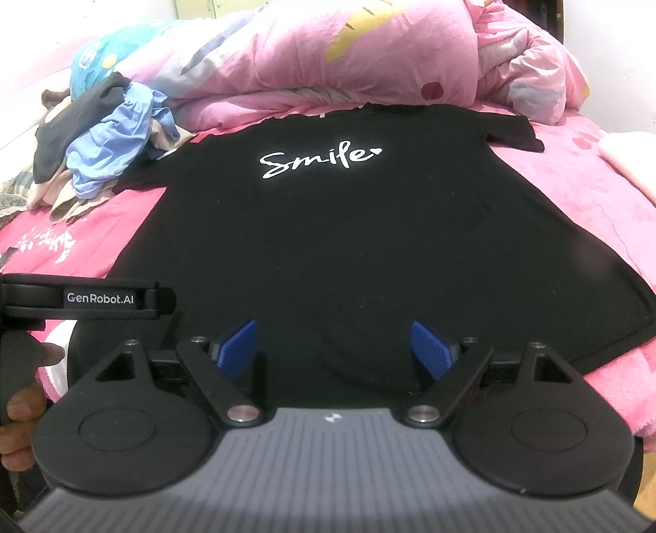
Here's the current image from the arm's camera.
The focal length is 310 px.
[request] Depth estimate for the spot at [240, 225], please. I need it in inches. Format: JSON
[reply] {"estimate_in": 11.0}
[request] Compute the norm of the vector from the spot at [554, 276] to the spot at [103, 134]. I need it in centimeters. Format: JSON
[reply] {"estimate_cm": 67.1}
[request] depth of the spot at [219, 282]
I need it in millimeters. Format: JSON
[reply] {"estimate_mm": 220}
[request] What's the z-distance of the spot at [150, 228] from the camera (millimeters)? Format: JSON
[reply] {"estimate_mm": 314}
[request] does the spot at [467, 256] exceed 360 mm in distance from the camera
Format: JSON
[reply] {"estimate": false}
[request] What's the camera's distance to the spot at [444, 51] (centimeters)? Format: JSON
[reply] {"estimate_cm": 43.5}
